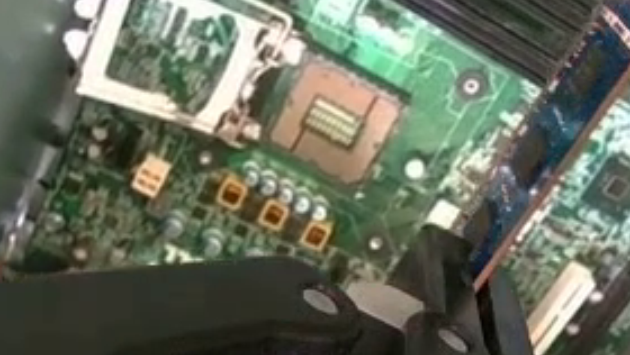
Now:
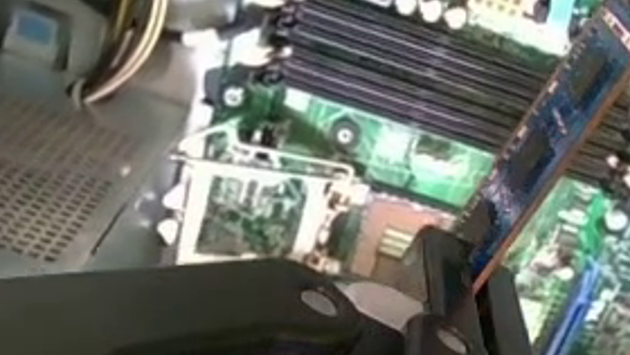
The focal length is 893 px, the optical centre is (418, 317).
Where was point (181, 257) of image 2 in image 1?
[85, 79]
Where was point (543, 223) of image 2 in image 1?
[483, 123]
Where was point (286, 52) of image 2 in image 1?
out of view
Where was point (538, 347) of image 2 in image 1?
hidden
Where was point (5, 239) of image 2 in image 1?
out of view
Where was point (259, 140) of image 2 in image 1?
out of view
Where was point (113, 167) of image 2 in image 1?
out of view
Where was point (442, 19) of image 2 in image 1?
out of view
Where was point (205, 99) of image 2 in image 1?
out of view
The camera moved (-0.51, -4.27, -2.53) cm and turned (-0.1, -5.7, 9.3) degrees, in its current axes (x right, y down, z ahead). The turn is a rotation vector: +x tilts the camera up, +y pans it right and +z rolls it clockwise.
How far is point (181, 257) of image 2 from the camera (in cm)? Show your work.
In image 1: (85, 79)
Lens distortion: small
Corrected for the turn = (85, 79) rotated by (0.1, 5.7, -9.3) degrees = (150, 133)
Disparity in y = 133 - 257 = -124 px
Pixels from centre = 133 - 317 = -184 px
Depth = (focal length * move down - pixels from centre * move ahead) / disparity = (893 * (-4.27) - (-184) * (-2.53)) / (-124) = (-3813.11 - 465.52) / (-124) = -4278.63 / (-124) = 34.5 cm
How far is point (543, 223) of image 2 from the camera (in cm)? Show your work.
In image 1: (483, 123)
Lens distortion: small
Corrected for the turn = (483, 123) rotated by (0.1, 5.7, -9.3) degrees = (540, 104)
Disparity in y = 104 - 223 = -119 px
Pixels from centre = 104 - 317 = -213 px
Depth = (focal length * move down - pixels from centre * move ahead) / disparity = (893 * (-4.27) - (-213) * (-2.53)) / (-119) = (-3813.11 - 538.89) / (-119) = -4352 / (-119) = 36.6 cm
